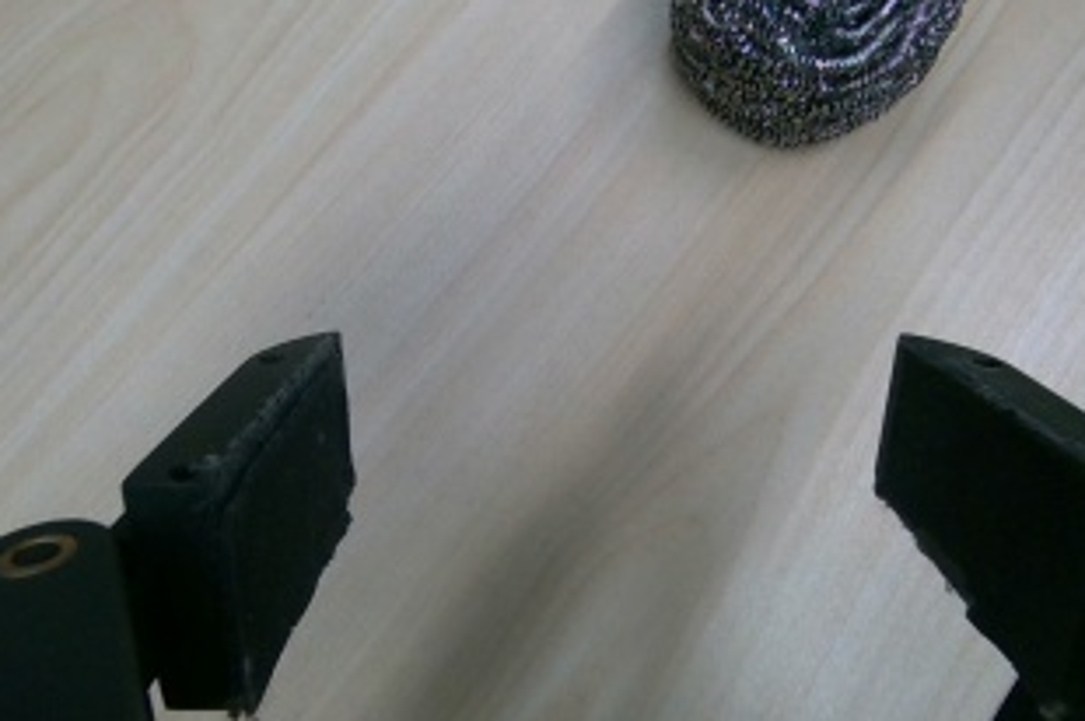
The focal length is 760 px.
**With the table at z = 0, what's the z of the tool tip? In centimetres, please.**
5.5 cm

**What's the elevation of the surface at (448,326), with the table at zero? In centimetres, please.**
0.0 cm

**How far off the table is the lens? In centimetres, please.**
16.7 cm

